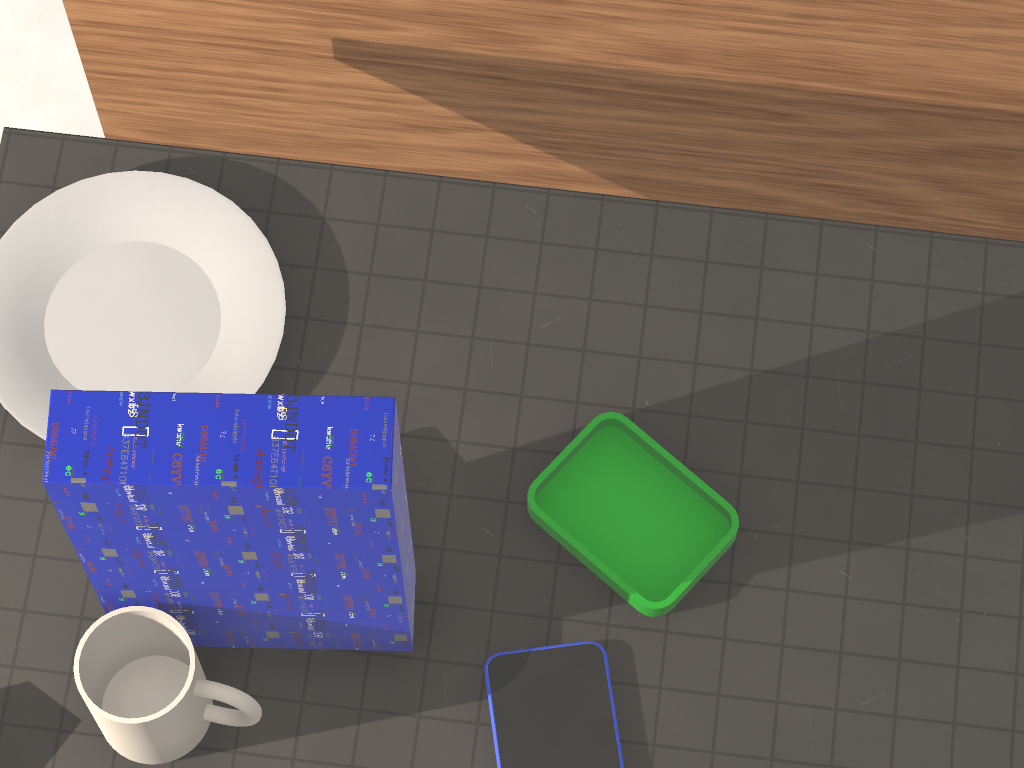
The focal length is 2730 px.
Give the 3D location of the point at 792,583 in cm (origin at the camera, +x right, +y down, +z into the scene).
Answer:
(17.2, 12.3, 167.9)

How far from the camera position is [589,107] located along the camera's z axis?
79.49 inches

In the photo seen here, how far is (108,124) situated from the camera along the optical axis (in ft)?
7.047

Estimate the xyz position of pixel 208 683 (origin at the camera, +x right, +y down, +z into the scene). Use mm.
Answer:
(-174, 172, 1569)

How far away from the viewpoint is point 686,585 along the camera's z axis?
166.1 cm

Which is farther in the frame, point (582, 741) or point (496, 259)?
point (496, 259)

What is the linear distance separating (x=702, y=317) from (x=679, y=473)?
0.112 meters

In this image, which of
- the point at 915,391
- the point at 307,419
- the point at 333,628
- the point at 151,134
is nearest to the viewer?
the point at 307,419

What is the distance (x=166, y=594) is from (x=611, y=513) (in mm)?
292

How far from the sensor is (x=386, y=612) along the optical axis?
1.588 m

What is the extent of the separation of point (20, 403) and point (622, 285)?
15.29 inches

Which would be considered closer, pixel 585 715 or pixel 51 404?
pixel 51 404

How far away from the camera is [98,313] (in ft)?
5.716

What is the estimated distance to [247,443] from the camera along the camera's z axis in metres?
1.396

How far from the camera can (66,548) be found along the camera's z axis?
168.9 centimetres

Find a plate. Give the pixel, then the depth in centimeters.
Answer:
[135,294], 174.7 centimeters

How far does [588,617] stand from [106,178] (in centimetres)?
42.3

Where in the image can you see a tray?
(632, 514)

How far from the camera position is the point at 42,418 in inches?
67.03
